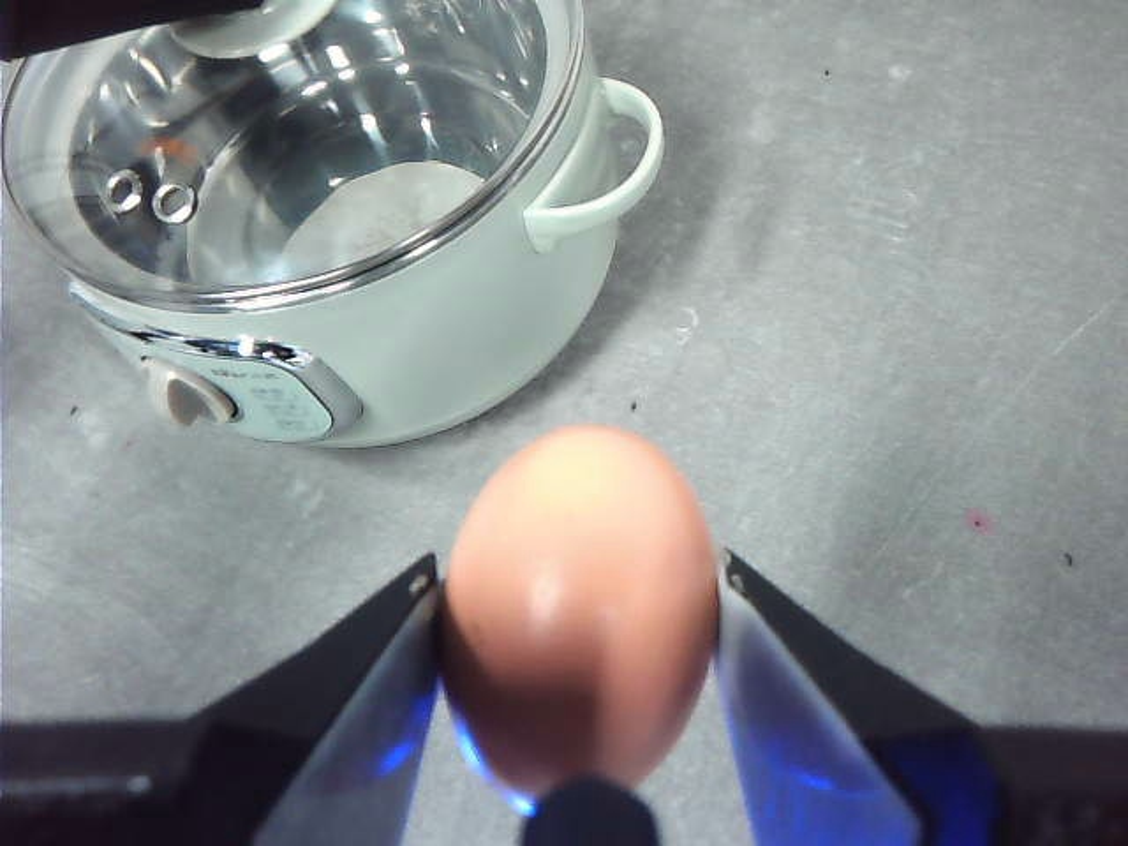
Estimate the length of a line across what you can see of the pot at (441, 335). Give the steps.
Real span ≈ 24.1 cm
Opposite edges: (27, 223), (619, 223)
Span in the image = 619 - 27 = 592 px
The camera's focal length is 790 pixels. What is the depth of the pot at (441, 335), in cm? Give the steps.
Distance = focal length · real span / span in the image = 790 · 24.1 / 592 = 32.2 cm
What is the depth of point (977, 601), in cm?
32.8
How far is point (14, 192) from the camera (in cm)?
31.0
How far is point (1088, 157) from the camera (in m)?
0.415
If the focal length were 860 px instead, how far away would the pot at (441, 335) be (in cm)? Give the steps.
Distance = focal length · real span / span in the image = 860 · 24.1 / 592 = 35.0 cm
